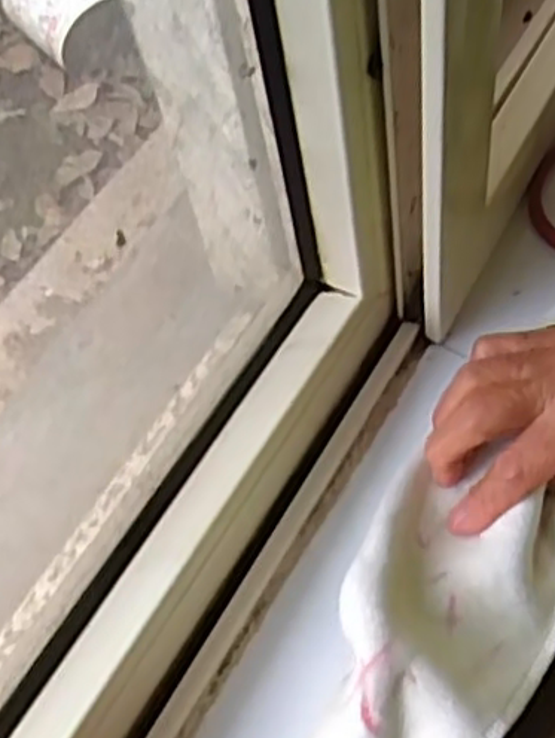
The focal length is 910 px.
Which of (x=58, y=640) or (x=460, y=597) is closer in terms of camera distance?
(x=58, y=640)

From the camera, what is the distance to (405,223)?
394mm

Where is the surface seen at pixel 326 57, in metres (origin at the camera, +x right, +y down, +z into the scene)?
(0.016, -0.100, 0.286)

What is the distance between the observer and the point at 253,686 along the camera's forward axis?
38.7 centimetres

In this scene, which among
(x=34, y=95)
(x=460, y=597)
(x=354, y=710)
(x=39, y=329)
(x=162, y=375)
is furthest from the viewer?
(x=34, y=95)

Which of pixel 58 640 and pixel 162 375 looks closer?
pixel 58 640

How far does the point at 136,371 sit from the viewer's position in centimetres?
49.5

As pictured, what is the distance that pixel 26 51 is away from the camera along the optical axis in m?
2.252

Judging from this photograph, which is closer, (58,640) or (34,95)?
(58,640)

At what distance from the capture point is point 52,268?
176.6cm

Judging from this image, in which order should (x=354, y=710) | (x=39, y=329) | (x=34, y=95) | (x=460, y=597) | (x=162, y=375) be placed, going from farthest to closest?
(x=34, y=95) > (x=39, y=329) > (x=162, y=375) > (x=460, y=597) > (x=354, y=710)

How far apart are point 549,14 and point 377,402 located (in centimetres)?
26.7

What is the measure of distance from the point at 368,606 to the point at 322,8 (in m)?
0.218

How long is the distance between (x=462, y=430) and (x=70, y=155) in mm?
1894

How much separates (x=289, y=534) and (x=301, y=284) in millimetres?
110

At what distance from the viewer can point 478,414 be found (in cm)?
37.4

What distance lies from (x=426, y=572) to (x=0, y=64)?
89.22 inches

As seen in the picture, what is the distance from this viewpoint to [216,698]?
1.257 feet

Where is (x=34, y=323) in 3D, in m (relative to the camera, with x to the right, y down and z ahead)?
(-0.436, -0.085, 1.691)

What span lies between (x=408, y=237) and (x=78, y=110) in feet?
6.278

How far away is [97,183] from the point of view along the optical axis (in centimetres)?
197.8

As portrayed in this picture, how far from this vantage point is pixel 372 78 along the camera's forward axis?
1.013 ft

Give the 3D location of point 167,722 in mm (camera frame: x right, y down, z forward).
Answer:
(-43, 139, 377)
